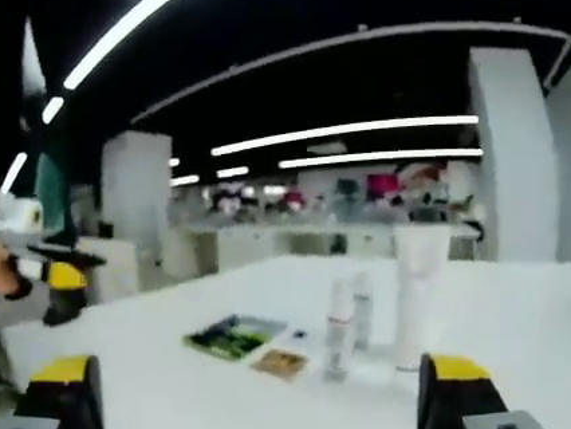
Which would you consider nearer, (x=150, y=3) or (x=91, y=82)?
(x=150, y=3)

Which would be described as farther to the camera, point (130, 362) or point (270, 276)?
point (270, 276)

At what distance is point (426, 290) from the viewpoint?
0.25 metres

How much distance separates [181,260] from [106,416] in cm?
361.4

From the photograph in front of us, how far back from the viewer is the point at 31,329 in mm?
370

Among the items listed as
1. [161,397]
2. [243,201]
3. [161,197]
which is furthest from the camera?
[243,201]

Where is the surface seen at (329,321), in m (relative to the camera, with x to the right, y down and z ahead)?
(0.052, 0.122, 0.311)

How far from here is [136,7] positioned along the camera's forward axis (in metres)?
1.50

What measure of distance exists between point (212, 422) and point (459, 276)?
0.79 meters

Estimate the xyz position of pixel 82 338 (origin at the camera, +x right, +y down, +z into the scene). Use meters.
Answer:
(-0.363, 0.219, 0.381)

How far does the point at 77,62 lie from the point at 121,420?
327.1 cm

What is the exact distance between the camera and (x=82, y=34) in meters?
1.83

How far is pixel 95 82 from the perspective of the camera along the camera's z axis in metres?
2.96

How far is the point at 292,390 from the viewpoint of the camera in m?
0.29

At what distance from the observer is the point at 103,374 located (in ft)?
0.94

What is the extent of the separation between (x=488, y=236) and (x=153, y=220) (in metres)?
4.43

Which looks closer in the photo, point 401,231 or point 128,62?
point 401,231

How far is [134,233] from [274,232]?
235.1 cm

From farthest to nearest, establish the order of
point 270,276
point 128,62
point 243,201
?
point 243,201, point 128,62, point 270,276

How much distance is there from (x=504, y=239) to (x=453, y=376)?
2.74 m

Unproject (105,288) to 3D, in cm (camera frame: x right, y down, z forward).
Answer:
(-136.7, 55.2, 180.3)

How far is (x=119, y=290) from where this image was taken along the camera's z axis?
1.87 m

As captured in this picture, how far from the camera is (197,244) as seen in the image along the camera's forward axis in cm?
361.8
